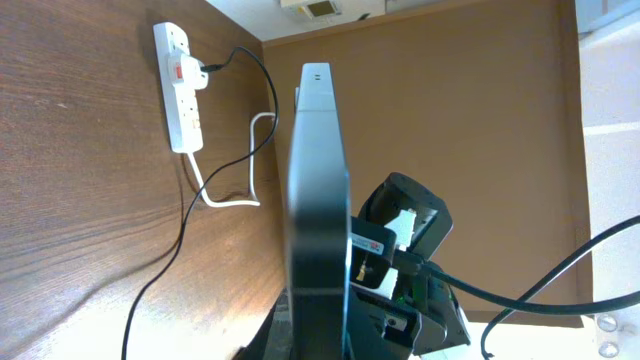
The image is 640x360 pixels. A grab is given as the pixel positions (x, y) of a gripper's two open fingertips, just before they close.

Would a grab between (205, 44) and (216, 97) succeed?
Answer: Yes

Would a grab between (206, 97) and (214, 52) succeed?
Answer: Yes

